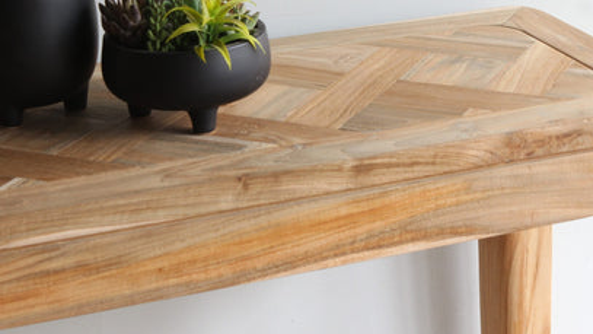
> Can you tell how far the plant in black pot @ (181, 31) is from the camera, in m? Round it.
1.4 metres
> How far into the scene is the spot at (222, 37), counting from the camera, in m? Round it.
1.4 metres
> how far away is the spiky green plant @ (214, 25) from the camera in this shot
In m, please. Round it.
1.4 metres
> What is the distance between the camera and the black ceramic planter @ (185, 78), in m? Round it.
1.4 metres
